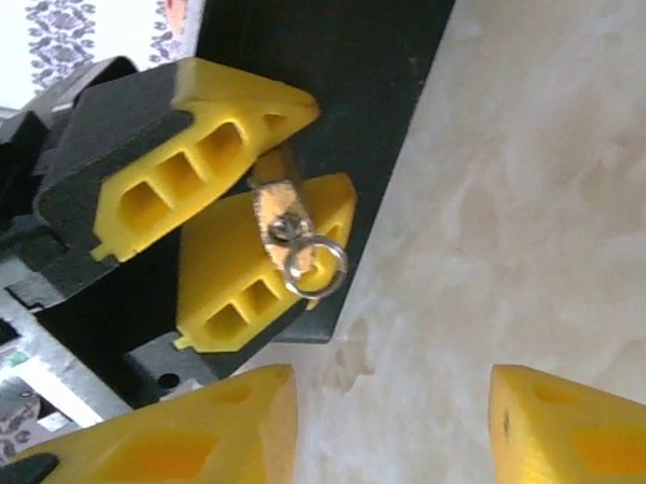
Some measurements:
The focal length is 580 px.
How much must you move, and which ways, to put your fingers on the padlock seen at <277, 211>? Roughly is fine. 28 mm to the left, 4 mm up, 54 mm forward
